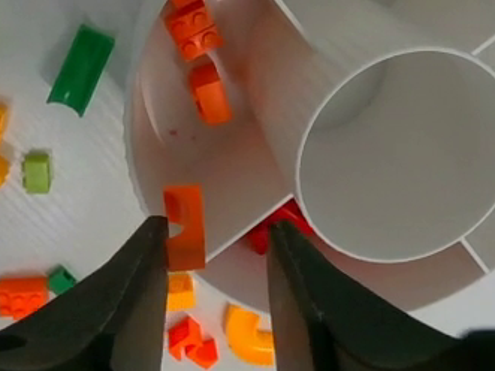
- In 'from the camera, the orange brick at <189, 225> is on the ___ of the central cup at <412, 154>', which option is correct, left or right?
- left
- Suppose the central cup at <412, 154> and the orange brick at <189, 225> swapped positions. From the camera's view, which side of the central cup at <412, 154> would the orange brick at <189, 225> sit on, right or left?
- right
